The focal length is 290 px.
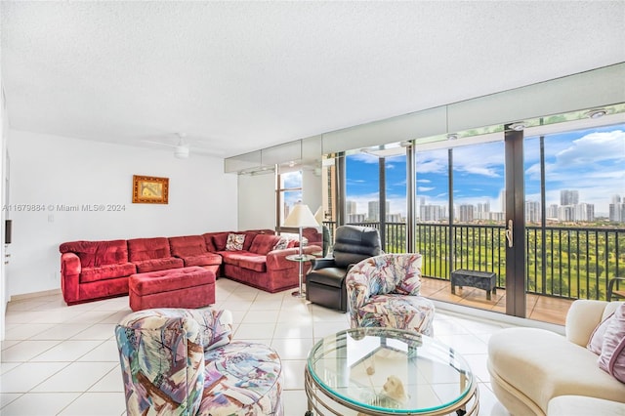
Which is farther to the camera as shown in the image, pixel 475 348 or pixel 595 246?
pixel 595 246

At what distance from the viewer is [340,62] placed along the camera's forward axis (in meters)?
2.31

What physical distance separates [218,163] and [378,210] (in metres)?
3.72

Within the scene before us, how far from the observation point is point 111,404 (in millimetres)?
1866

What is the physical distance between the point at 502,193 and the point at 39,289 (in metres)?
7.06

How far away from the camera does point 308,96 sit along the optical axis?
9.87 feet

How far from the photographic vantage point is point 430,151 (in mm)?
5051

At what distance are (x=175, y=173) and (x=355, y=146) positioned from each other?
3788 millimetres

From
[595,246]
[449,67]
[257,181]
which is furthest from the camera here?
[257,181]

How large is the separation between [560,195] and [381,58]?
324 cm

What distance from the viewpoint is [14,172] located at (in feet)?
13.6

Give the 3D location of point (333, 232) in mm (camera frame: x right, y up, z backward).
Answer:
(339, -402, -4645)

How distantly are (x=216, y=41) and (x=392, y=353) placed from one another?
2412 mm

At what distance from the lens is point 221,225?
6.58 meters

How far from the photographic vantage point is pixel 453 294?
4105 millimetres

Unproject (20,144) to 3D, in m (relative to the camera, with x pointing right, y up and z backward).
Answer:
(-4.29, 0.94, -4.23)

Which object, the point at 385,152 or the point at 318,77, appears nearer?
the point at 318,77

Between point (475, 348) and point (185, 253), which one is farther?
point (185, 253)

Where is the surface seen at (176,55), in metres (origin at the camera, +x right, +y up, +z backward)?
(-1.04, 1.17, -2.20)

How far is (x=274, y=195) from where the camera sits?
19.5 ft

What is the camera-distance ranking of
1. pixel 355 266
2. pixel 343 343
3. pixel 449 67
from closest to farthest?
pixel 343 343, pixel 449 67, pixel 355 266

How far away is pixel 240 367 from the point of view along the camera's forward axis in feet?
4.96

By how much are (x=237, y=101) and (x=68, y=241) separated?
3809 millimetres
